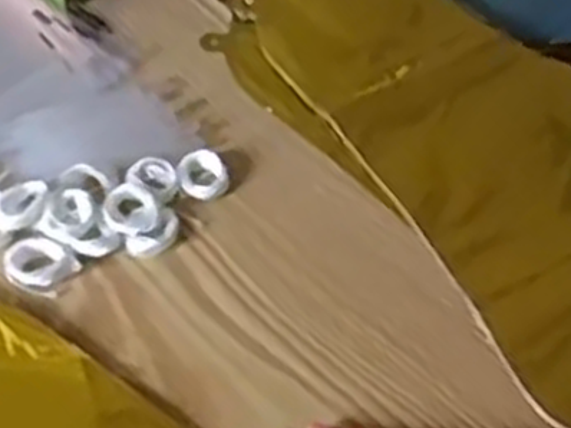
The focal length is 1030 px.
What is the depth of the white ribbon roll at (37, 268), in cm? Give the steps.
Opposite edges: (2, 265), (82, 265)
True size: about 3.8 cm
Apparent size = 82 - 2 = 80 px
Depth = focal length * true size / apparent size = 1030 * 3.8 / 80 = 48.9 cm
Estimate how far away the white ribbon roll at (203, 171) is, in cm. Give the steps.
Opposite edges: (176, 175), (231, 175)
True size: about 2.8 cm
Apparent size = 231 - 176 = 55 px
Depth = focal length * true size / apparent size = 1030 * 2.8 / 55 = 52.4 cm
